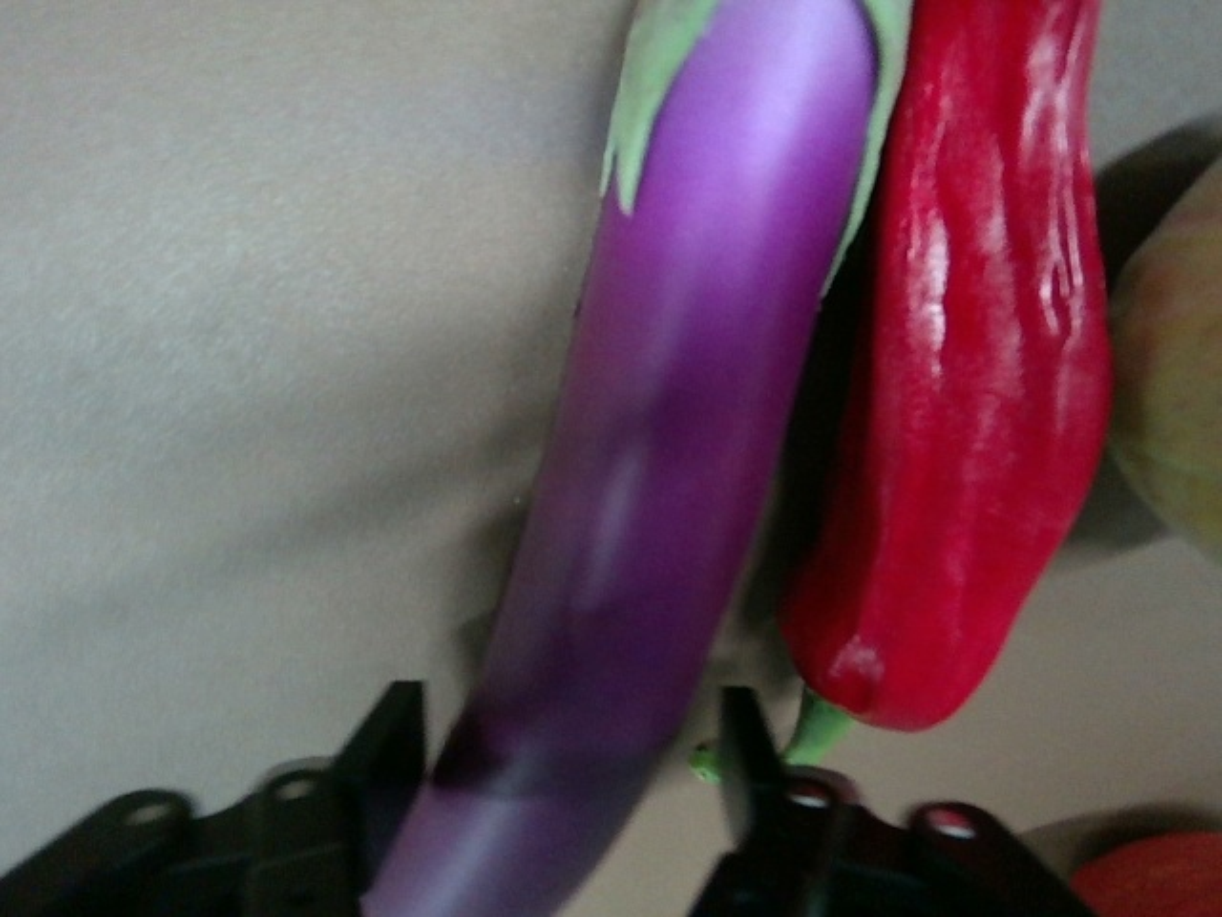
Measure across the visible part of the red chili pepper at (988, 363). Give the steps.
True size ≈ 3.4 cm
Endpoints: (868, 337), (1110, 390)
Size in pixels = √((1110 − 868)² + (390 − 337)²) = 248 px
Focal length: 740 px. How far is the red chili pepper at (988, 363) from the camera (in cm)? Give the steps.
Distance from the camera = focal length × true size ÷ size in pixels = 740 × 3.4 ÷ 248 = 10.1 cm
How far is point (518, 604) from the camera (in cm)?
12.4
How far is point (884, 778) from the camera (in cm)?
17.9
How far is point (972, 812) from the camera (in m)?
0.105
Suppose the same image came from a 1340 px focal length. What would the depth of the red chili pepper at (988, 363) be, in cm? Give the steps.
Distance from the camera = focal length × true size ÷ size in pixels = 1340 × 3.4 ÷ 248 = 18.4 cm
